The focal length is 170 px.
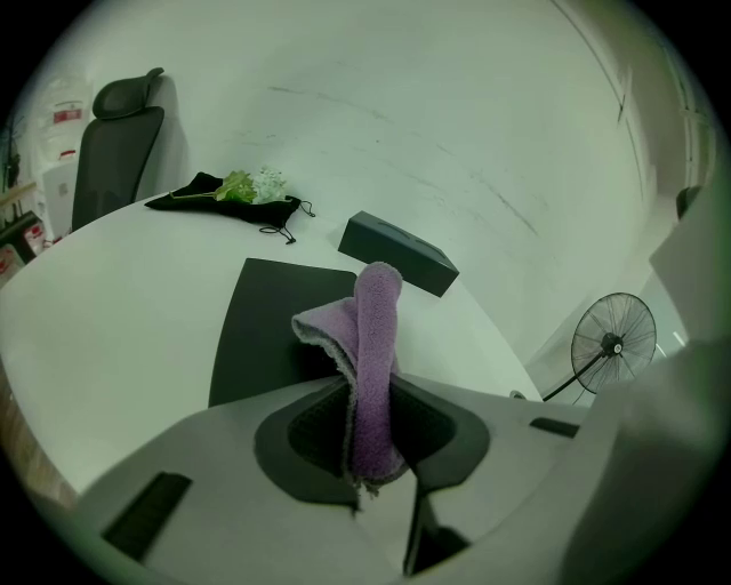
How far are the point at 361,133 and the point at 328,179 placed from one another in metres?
0.15

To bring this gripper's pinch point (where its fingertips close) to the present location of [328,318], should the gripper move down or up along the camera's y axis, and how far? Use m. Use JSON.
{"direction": "up", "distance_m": 0.036}

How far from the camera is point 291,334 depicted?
0.454 feet

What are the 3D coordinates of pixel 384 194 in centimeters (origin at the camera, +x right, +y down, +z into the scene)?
(5.2, -27.4, 44.8)

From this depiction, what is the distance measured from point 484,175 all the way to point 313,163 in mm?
505

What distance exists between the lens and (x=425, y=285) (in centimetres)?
35.1

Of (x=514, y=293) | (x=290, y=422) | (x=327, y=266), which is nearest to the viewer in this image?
(x=290, y=422)

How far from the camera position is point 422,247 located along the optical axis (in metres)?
0.36

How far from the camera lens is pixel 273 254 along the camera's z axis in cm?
24.4

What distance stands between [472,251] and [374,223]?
0.42m

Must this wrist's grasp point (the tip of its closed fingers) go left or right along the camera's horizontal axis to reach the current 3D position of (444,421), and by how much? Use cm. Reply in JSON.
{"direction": "right", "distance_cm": 2.3}

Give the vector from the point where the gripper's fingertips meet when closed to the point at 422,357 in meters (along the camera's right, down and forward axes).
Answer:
(0.063, 0.029, 0.095)

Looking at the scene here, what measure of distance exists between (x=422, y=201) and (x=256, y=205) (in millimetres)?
428

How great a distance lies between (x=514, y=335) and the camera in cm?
88.9

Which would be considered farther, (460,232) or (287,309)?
(460,232)

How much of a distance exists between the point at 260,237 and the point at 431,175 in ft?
1.51

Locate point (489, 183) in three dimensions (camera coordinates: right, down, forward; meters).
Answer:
(0.389, -0.341, 0.422)

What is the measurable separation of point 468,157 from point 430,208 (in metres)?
0.20

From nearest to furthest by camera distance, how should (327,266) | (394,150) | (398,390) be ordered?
(398,390) → (327,266) → (394,150)

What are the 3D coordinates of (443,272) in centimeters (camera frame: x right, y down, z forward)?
(15.8, -3.9, 33.1)

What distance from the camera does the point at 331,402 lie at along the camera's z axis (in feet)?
0.25

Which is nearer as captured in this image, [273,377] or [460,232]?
[273,377]

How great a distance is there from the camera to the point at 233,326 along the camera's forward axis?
11.4cm

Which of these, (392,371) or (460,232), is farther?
(460,232)

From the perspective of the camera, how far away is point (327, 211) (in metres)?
0.47

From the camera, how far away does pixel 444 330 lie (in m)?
0.27

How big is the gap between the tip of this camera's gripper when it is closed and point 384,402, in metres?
0.03
